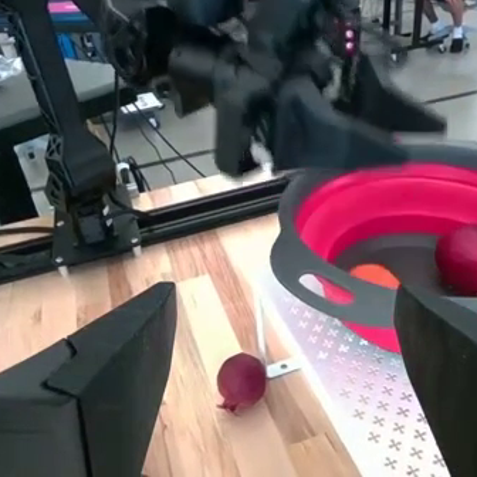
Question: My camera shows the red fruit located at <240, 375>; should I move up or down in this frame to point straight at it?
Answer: down

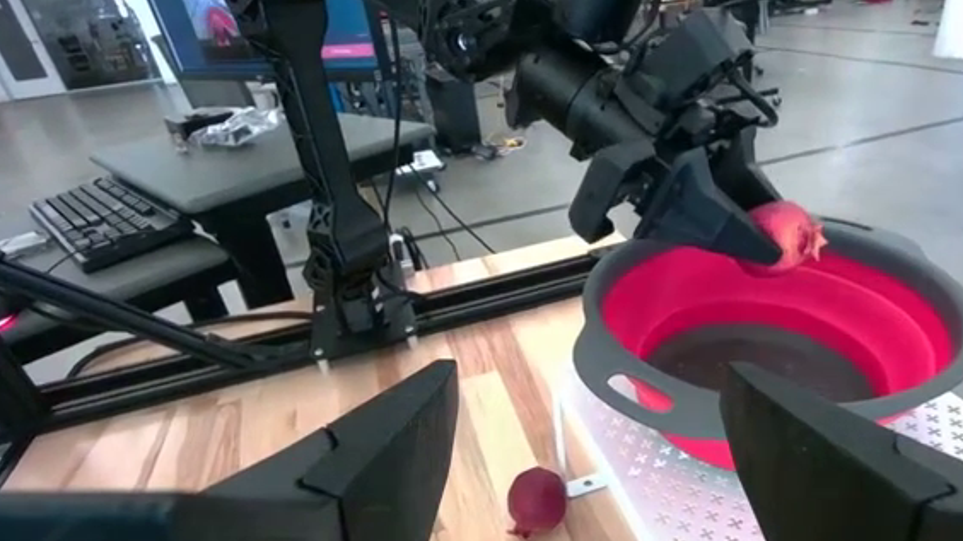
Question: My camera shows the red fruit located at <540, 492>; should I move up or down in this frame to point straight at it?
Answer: down

